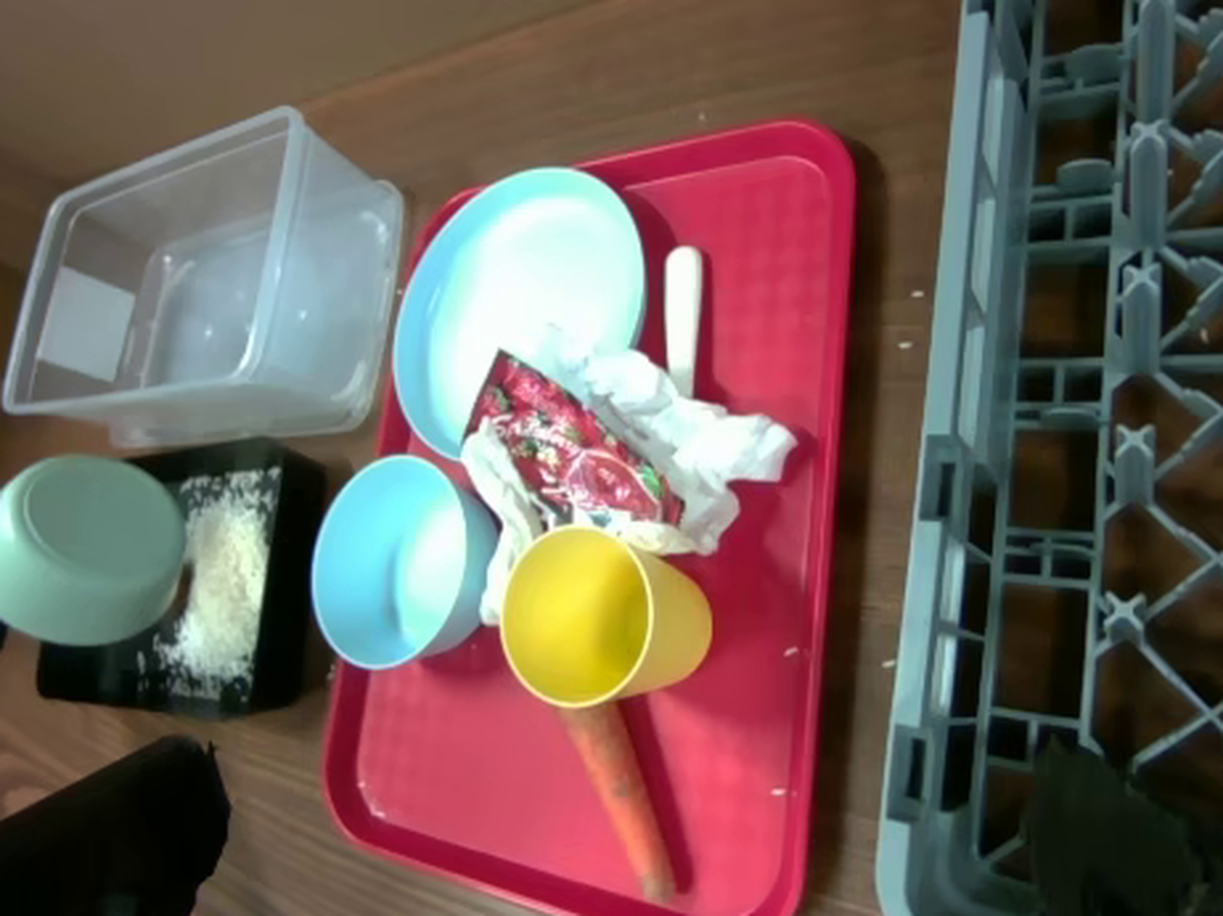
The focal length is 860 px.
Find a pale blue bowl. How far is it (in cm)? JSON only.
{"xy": [406, 538], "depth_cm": 52.9}
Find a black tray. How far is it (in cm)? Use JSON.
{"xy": [88, 676], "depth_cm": 62.8}
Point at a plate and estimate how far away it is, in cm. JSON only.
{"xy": [530, 268], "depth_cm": 52.5}
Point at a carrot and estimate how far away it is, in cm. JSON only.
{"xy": [602, 758], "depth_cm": 40.2}
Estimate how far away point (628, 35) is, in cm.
53.8
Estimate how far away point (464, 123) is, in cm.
60.1
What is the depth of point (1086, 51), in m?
0.36
